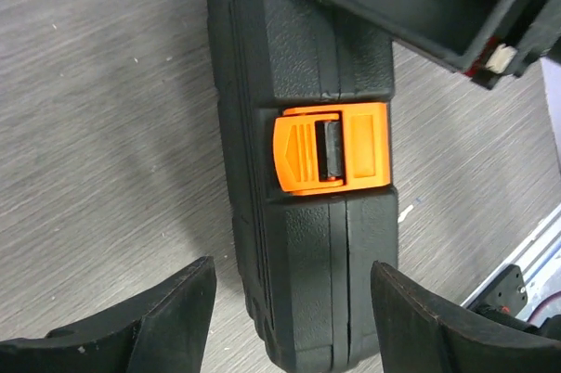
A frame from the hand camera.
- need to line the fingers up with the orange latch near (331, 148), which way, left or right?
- Right.
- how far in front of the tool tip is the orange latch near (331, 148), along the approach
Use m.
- 0.038 metres.
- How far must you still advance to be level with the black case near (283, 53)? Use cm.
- 5.8 centimetres.
